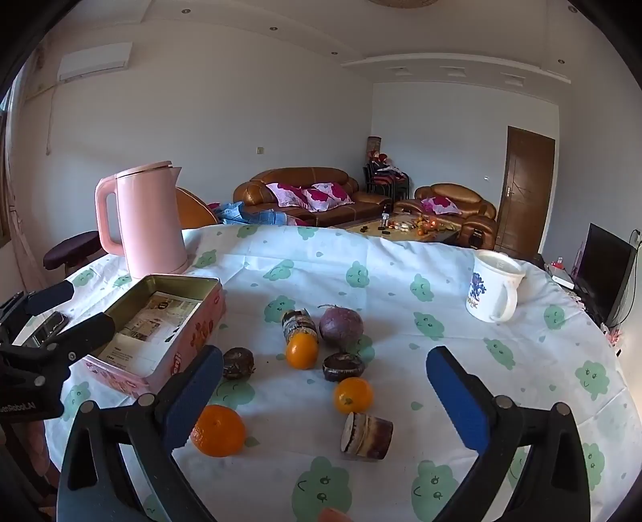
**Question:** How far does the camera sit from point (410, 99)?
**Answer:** 343.3 cm

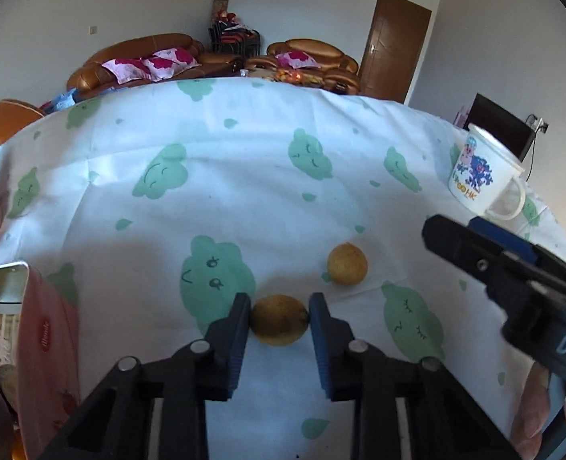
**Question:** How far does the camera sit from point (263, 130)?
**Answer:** 23.8 cm

